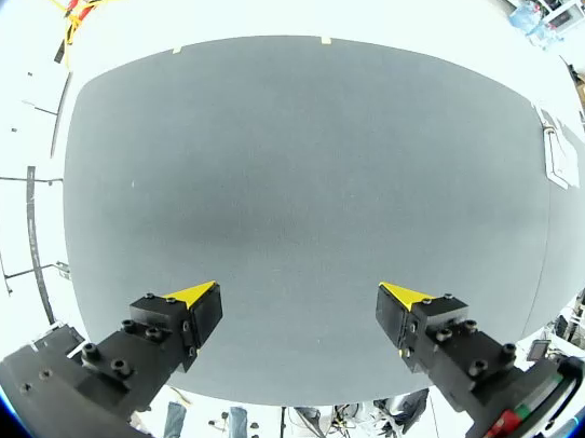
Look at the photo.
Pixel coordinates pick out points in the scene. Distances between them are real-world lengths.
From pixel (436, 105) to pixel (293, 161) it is 26.7 centimetres.
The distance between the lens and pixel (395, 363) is 33.2 centimetres.
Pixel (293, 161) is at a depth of 30.9 centimetres.
